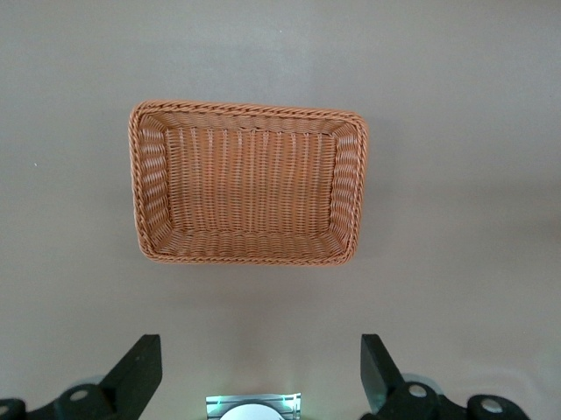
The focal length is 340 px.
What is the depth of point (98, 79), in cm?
50.8
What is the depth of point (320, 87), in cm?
53.6
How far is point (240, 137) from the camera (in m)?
0.541
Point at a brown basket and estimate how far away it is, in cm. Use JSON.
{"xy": [250, 184], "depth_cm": 56.5}
